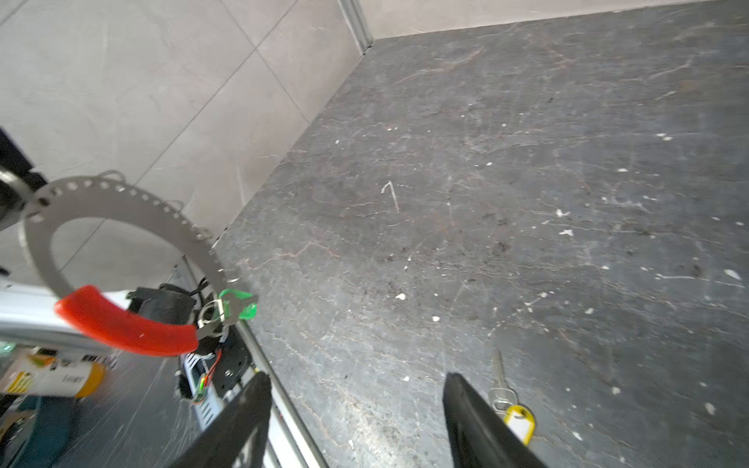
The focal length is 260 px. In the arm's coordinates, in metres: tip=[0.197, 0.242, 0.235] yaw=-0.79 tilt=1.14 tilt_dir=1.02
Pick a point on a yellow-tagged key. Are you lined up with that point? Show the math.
Yellow-tagged key: pixel (519, 420)
Spot straight below the gripper: (458, 413)
Error right in the picture ≈ 0.052 m
Error up in the picture ≈ -0.007 m
Picture right, in the arm's axes = (cos(yaw), sin(yaw)) = (cos(-0.79), sin(-0.79)) = (0.704, -0.710)
Picture up, in the arm's axes = (-sin(yaw), cos(yaw)) = (0.710, 0.704)
Move = error right × picture right + error up × picture up = 0.052 × (0.704, -0.710) + (-0.007) × (0.710, 0.704) = (0.032, -0.042) m
New position = tip + move = (0.197, 0.242) + (0.032, -0.042) = (0.229, 0.200) m
Length of the move = √(0.032² + (-0.042)²) = 0.053 m
Lined up (within 0.02 m)? 0.053 ≥ 0.02, so no
